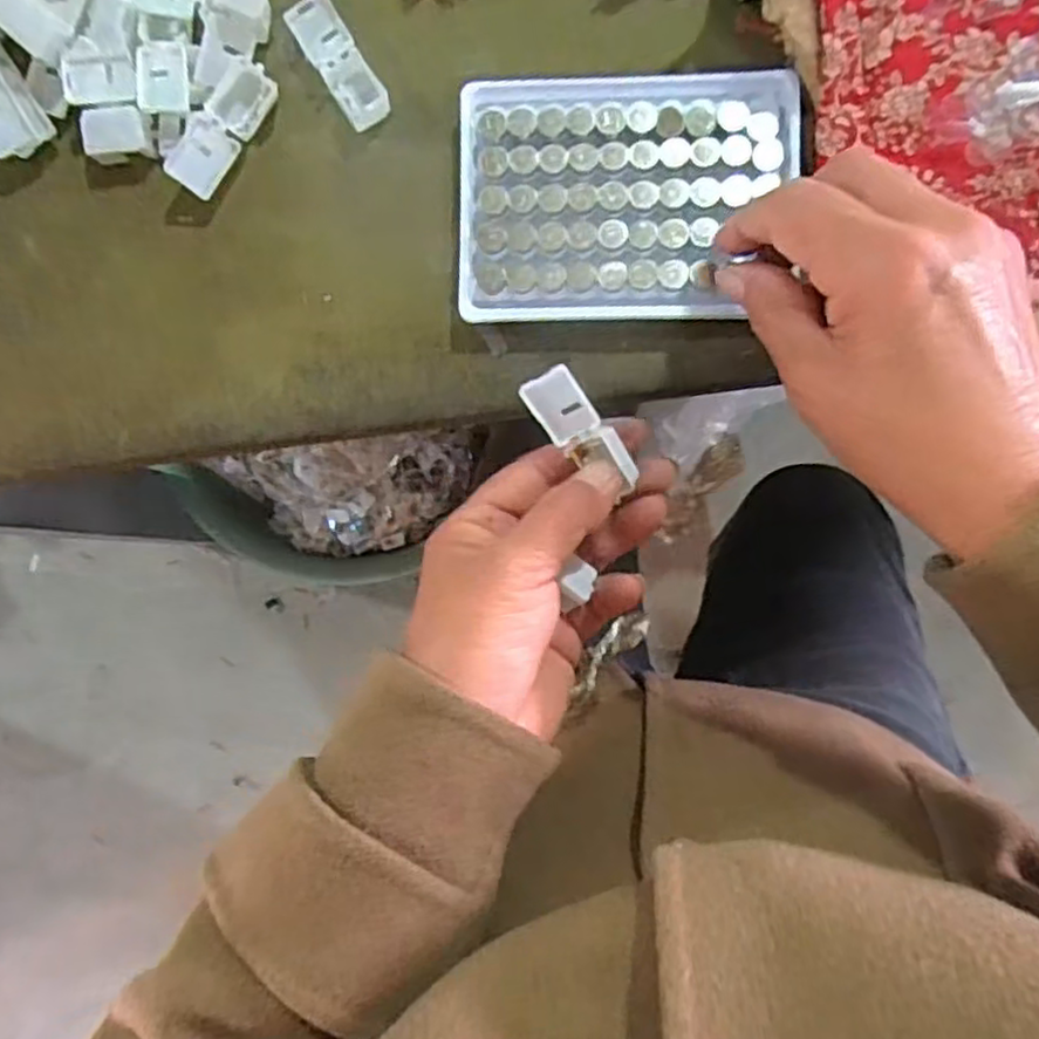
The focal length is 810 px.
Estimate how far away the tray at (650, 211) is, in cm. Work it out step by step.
Endpoints: (458, 174), (801, 174)
True span ≈ 13.2 cm
Span in the image = 801 - 458 = 343 px
Distance from the camera = focal length × true span / span in the image = 810 × 13.2 / 343 = 31.2 cm
